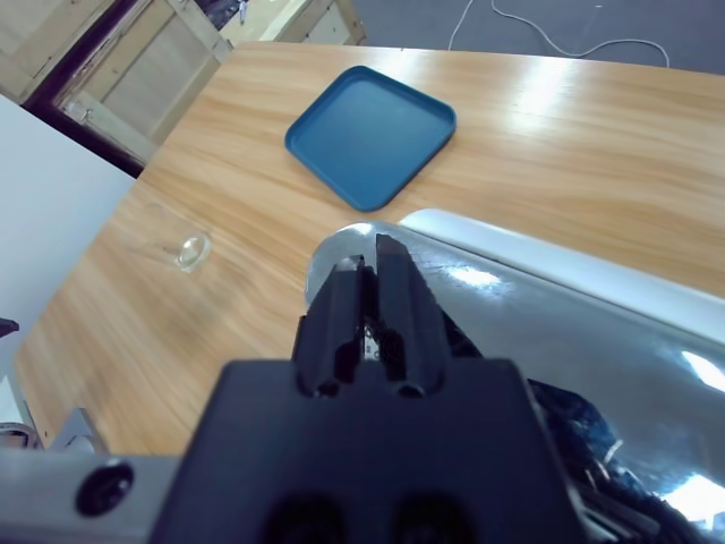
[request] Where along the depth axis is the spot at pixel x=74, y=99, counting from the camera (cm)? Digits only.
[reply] 74.0
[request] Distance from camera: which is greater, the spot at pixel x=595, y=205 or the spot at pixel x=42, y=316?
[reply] spot at pixel x=42, y=316
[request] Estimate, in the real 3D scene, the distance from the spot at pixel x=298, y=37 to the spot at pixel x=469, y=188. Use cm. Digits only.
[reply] 105.7
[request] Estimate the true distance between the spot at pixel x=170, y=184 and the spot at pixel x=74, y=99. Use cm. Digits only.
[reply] 40.1
